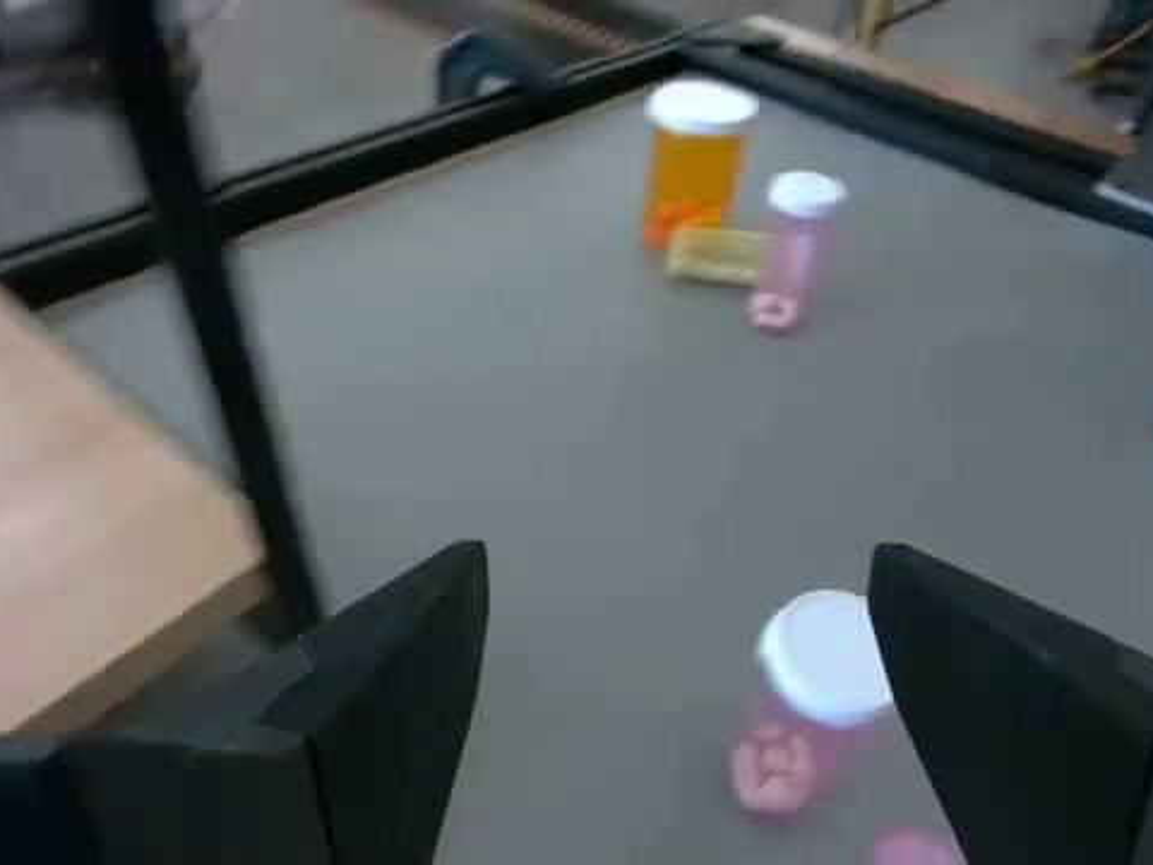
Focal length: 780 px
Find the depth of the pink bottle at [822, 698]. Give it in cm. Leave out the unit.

13.9

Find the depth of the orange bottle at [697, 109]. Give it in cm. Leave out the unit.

33.1

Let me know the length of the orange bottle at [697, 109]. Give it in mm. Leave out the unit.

62

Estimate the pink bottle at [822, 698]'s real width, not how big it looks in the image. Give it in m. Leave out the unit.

0.023

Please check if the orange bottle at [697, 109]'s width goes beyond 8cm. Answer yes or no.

No.

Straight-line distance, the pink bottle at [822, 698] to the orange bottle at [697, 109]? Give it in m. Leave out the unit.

0.268

